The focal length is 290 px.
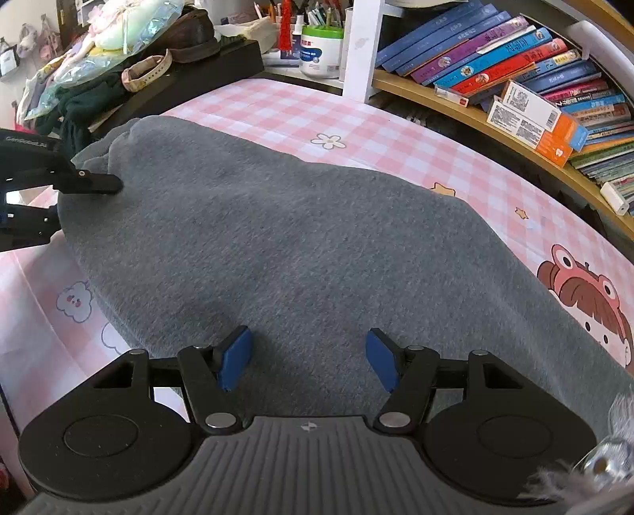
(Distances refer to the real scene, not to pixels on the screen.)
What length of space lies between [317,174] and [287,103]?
0.24m

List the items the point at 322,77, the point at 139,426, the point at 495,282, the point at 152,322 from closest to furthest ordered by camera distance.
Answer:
the point at 139,426 → the point at 152,322 → the point at 495,282 → the point at 322,77

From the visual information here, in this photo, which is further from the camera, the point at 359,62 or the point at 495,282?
the point at 359,62

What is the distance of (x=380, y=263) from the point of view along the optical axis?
161 mm

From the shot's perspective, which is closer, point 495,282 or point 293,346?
point 293,346

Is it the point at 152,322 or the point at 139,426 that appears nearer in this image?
the point at 139,426

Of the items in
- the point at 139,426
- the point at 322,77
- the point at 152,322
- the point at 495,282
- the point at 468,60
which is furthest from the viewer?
the point at 322,77

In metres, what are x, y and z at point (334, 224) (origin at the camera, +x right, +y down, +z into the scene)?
(0.017, -0.022, 0.171)

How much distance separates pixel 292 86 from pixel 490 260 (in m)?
0.41

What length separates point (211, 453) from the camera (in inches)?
1.76

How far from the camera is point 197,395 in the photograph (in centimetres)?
6.2

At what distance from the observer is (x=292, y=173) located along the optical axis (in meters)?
0.19

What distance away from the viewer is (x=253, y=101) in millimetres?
374

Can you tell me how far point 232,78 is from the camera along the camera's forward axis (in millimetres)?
425

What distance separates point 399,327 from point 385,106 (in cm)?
43.6

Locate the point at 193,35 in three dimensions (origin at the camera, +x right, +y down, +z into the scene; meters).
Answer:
(-0.174, -0.350, 0.330)

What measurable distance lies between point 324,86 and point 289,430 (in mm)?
585

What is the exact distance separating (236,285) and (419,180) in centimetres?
22.4

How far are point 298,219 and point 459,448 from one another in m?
0.14

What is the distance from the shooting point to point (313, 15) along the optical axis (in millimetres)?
442

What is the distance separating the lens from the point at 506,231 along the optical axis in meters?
0.25

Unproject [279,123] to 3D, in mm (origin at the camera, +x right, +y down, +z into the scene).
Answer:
(-32, -169, 330)

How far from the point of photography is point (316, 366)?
0.13 meters
